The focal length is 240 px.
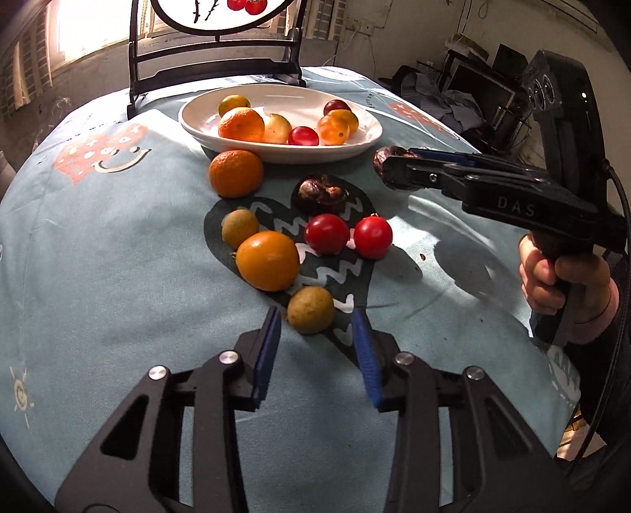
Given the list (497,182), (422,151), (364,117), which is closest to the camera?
(497,182)

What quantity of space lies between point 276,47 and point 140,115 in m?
0.911

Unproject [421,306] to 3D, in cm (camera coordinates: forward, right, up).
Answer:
(16.3, 7.8, -4.1)

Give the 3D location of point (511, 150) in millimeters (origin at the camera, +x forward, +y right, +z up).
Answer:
(937, 1100, 561)

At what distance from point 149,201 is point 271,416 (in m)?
0.191

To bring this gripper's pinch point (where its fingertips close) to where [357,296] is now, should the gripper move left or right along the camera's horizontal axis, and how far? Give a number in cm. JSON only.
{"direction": "right", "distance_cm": 2.9}

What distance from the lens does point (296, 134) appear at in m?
0.219

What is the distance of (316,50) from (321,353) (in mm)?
1261

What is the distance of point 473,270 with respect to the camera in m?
0.194

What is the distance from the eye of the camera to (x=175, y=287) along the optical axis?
5.36 inches

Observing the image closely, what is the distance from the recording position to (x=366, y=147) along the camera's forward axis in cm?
22.6

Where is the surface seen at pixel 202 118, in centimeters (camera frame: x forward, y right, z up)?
(25.3, -14.6, 17.0)

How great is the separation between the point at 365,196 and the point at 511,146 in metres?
1.369

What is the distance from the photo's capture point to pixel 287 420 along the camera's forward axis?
0.338 feet

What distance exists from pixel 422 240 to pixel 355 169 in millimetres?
108

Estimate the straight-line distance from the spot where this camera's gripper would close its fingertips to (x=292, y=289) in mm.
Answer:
30

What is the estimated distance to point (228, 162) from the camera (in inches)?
6.70

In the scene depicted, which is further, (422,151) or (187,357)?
(422,151)

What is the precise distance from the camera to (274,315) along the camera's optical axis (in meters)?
0.111

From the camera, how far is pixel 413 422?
4.8cm

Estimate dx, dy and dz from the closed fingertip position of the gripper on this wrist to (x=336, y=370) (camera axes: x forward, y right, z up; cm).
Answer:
(-0.5, 1.2, -3.3)

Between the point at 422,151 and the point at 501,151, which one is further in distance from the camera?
the point at 501,151

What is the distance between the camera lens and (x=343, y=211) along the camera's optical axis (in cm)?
20.9

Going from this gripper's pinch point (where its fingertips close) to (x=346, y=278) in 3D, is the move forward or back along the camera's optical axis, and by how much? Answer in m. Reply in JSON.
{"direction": "forward", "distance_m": 0.037}

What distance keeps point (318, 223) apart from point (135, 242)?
0.140 metres

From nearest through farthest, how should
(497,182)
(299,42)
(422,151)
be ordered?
(497,182)
(422,151)
(299,42)

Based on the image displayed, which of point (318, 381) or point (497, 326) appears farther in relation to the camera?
point (497, 326)
